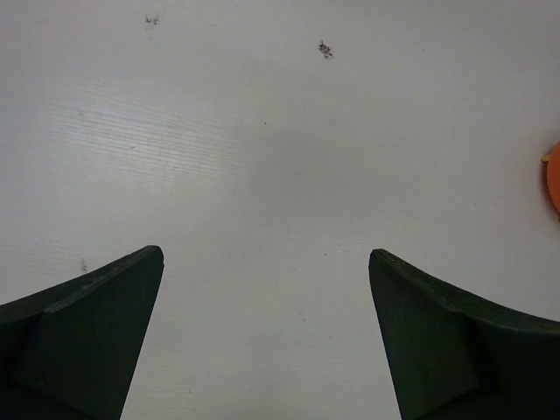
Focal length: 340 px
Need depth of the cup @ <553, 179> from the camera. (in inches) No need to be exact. 17 in.
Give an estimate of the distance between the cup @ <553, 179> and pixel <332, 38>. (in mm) 341 mm.
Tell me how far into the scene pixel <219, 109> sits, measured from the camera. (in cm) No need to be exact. 37 cm.
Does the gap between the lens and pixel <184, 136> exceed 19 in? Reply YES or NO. NO.
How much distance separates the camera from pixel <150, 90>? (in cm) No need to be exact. 35 cm.
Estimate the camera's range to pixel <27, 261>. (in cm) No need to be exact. 31 cm.
